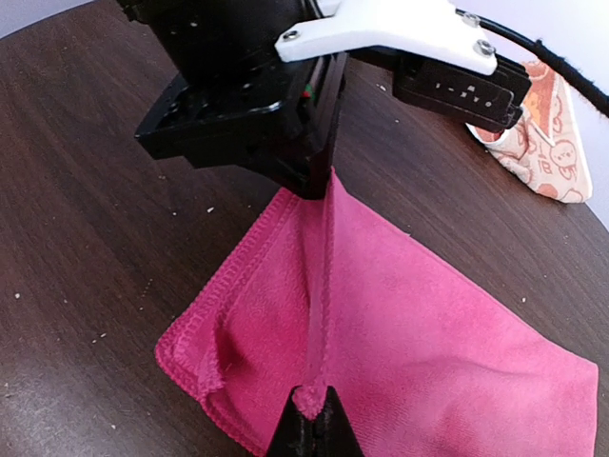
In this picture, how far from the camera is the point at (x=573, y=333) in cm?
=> 22.3 centimeters.
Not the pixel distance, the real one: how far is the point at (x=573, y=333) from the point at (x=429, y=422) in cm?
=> 20.8 centimeters.
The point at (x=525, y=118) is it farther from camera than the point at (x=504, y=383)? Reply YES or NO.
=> YES.
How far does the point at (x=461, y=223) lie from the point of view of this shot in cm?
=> 24.5 centimeters.
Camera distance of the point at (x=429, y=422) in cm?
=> 13.8 centimeters.
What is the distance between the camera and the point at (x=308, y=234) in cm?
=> 18.4 centimeters.
